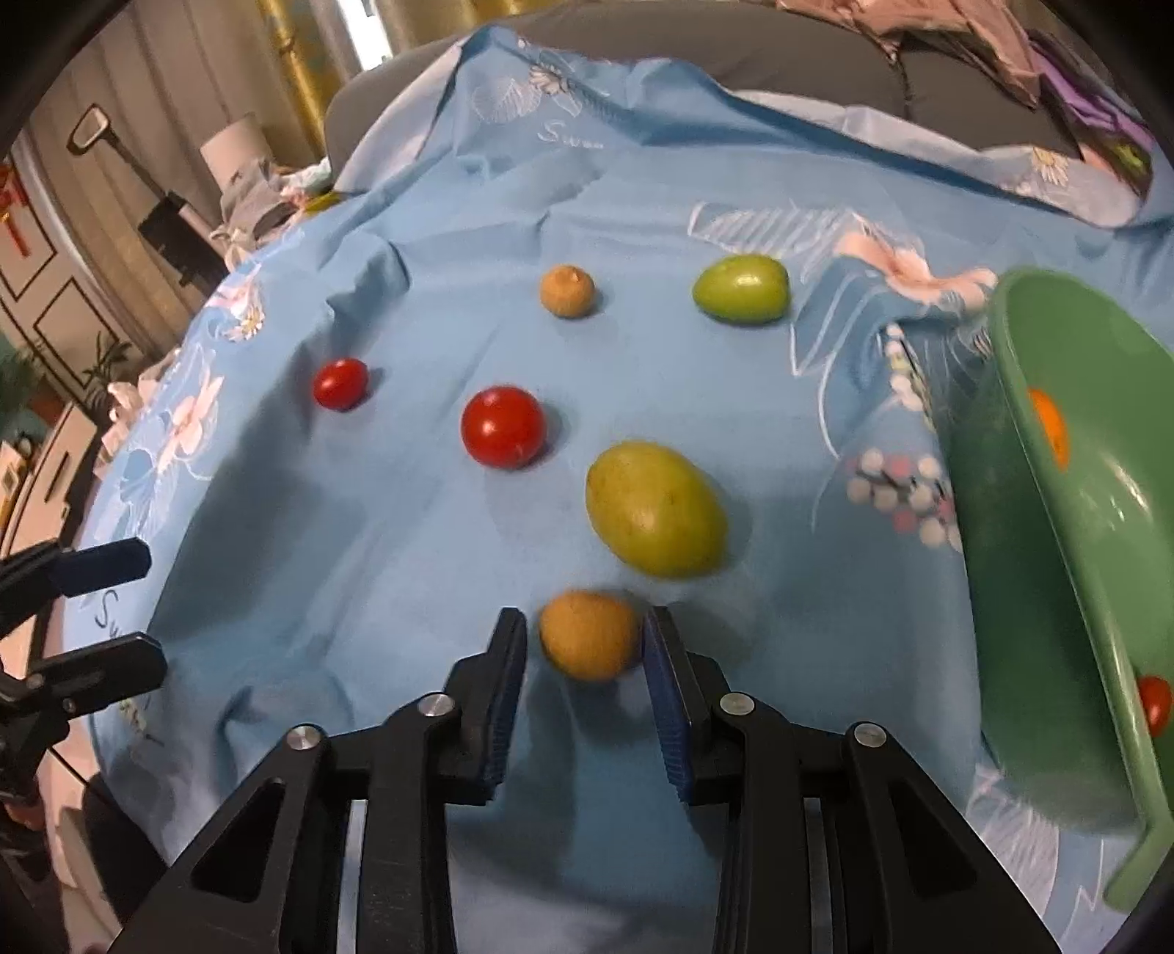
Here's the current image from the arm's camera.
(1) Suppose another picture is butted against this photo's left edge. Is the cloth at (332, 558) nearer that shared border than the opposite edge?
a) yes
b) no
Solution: a)
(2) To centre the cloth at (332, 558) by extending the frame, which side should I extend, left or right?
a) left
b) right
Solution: a)
